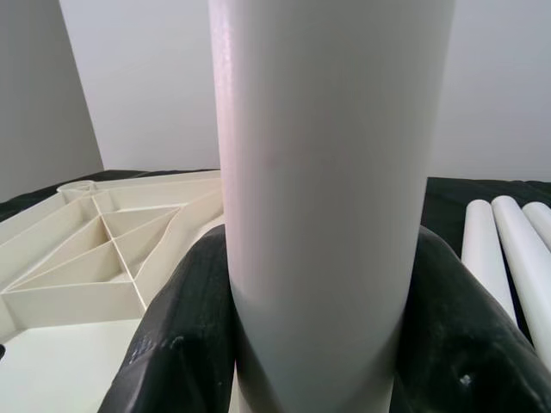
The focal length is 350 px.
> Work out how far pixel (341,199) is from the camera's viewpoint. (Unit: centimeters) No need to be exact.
5 cm
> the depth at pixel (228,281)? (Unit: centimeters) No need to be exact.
6 cm
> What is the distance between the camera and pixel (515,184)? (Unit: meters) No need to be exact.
0.48 m
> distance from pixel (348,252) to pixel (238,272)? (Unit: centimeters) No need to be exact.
2 cm
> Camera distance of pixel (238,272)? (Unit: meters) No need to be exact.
0.06 m
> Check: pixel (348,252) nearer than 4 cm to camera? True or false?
False
